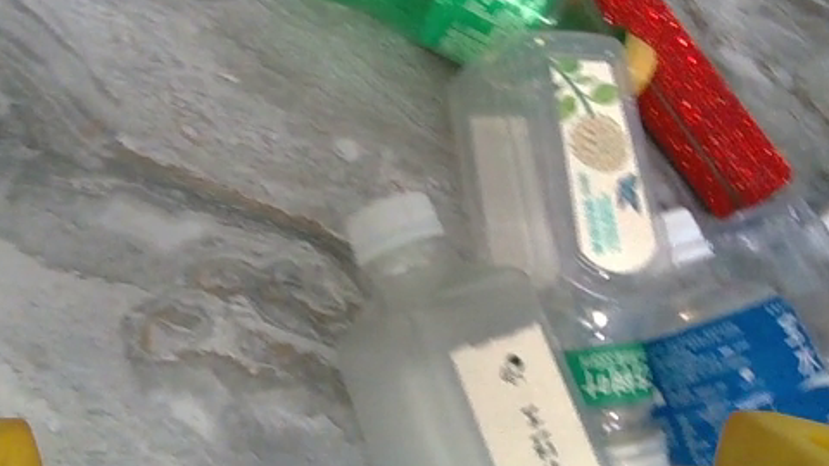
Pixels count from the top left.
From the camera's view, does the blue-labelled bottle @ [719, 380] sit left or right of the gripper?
right
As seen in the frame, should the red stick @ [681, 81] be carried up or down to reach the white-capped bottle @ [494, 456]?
down
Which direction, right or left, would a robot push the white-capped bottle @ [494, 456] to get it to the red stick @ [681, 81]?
right
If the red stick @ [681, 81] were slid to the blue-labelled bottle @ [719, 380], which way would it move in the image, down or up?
down
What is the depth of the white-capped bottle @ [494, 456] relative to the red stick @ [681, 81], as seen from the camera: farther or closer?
closer
